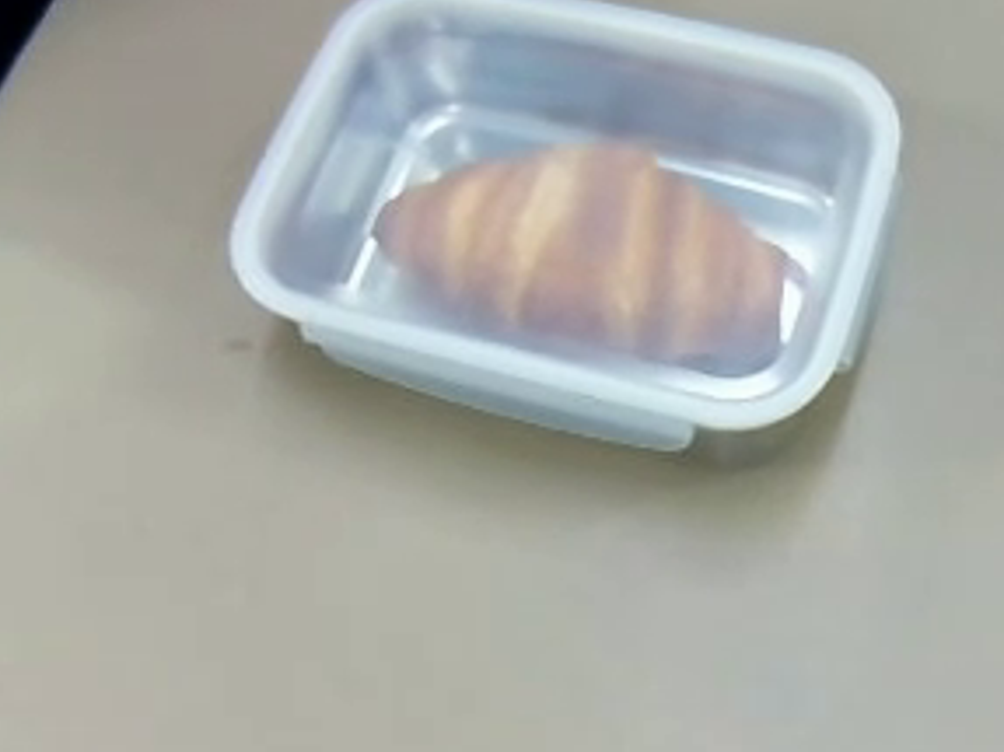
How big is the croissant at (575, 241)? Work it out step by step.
Actual size ≈ 13.5 cm
Endpoints: (391, 204), (785, 283)
Apparent size = √((785 - 391)² + (283 - 204)²) = 402 px
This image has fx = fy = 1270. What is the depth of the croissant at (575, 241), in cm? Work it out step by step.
Depth = focal length · actual size / apparent size = 1270 · 13.5 / 402 = 42.6 cm
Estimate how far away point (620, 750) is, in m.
0.386
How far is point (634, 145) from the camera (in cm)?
43.5
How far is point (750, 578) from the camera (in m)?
0.398
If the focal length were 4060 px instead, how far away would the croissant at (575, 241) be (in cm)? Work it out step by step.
Depth = focal length · actual size / apparent size = 4060 · 13.5 / 402 = 136.3 cm
